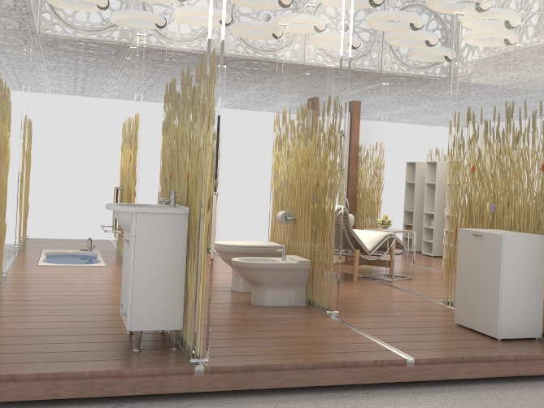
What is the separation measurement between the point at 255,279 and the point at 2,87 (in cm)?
246

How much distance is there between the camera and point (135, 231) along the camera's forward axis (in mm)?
4146

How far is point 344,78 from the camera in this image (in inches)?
218

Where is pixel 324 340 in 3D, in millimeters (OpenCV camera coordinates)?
(344, 881, 4678)

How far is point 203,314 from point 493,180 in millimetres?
2756

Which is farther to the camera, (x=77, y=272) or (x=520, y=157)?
(x=77, y=272)

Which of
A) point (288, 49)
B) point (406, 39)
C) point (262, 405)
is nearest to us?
point (262, 405)

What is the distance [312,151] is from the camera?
5.99 meters

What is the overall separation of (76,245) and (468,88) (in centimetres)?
644

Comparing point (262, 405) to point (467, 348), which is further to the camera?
point (467, 348)

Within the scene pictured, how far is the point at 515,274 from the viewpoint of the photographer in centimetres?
484

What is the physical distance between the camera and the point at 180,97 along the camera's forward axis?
4732 millimetres

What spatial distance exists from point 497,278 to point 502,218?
2.46ft

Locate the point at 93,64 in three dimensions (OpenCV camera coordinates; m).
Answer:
(-2.91, -2.28, 11.96)

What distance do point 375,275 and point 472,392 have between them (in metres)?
4.00

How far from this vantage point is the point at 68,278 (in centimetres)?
706

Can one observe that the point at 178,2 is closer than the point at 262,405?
No

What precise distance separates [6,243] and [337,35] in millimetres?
3626

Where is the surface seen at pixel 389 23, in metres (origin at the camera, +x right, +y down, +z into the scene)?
(1.48, -2.26, 8.93)

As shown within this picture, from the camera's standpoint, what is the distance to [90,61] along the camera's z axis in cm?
1164

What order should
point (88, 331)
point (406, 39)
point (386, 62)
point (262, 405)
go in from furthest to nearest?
1. point (386, 62)
2. point (406, 39)
3. point (88, 331)
4. point (262, 405)

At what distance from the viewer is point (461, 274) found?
17.4 ft

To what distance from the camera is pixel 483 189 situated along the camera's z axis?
571 centimetres
